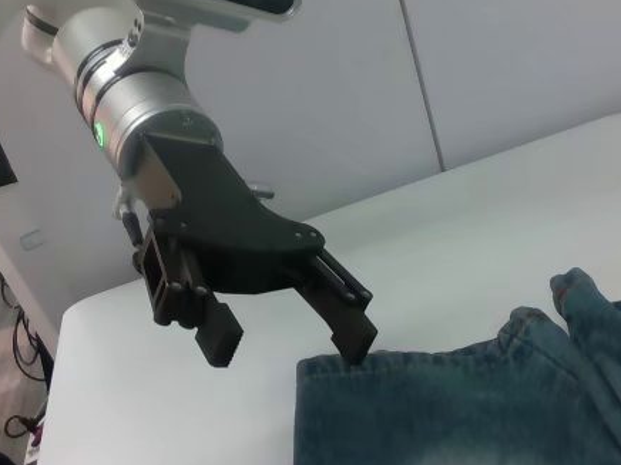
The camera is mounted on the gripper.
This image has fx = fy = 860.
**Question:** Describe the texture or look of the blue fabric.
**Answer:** Faded, denim-like weave.

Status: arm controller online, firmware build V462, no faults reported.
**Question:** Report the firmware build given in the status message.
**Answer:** The firmware build is V462.

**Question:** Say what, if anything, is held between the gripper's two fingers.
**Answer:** Nothing visible between the fingers.

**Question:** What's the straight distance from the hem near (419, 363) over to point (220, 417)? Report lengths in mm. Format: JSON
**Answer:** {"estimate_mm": 135}

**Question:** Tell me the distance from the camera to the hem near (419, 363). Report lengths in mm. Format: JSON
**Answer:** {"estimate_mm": 498}

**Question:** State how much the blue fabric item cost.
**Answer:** I can't tell the fabric item's cost from a photo.

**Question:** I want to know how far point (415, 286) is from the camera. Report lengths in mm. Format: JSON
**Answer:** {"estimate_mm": 634}

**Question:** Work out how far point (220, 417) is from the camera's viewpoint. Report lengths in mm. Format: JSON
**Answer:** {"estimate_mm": 544}

